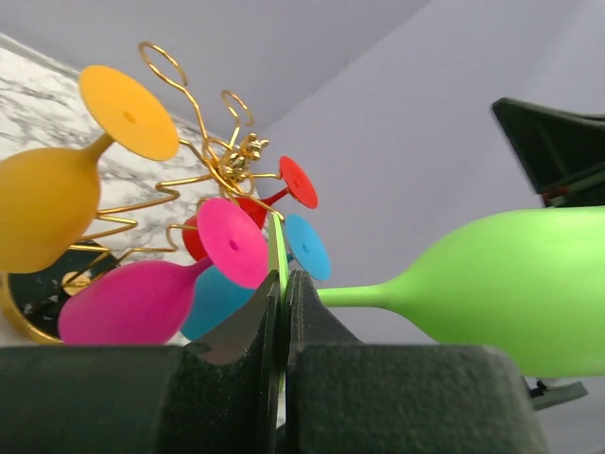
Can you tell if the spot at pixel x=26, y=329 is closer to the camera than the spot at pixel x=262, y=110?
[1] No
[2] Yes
[2] Yes
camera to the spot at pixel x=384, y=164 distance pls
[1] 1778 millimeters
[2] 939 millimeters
[2] 939 millimeters
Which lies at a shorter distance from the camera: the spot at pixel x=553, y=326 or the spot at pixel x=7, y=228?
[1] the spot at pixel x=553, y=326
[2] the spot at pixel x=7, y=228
[1] the spot at pixel x=553, y=326
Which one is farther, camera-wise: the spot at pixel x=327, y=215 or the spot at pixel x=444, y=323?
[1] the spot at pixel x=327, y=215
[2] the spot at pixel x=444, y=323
[1] the spot at pixel x=327, y=215
